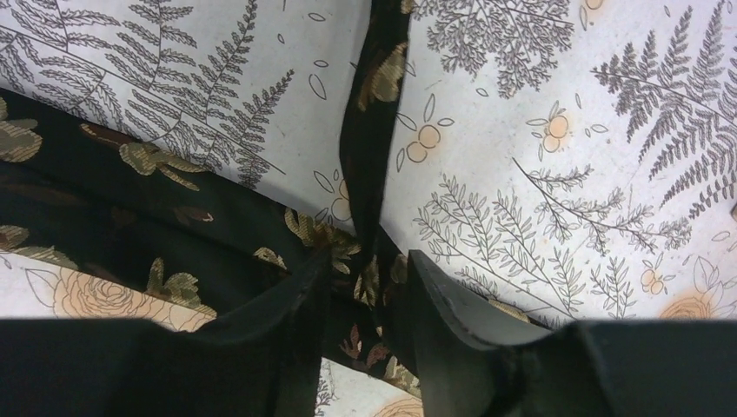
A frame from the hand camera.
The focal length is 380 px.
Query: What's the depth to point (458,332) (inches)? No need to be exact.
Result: 3 inches from the camera.
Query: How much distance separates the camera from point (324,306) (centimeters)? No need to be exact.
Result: Roughly 13 centimeters from the viewpoint.
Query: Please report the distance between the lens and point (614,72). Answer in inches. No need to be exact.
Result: Around 6 inches.
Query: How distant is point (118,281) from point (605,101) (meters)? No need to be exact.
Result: About 0.21 meters apart.
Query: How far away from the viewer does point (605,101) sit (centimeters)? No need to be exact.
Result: Roughly 17 centimeters from the viewpoint.
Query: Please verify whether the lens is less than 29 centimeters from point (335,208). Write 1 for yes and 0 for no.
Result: 1
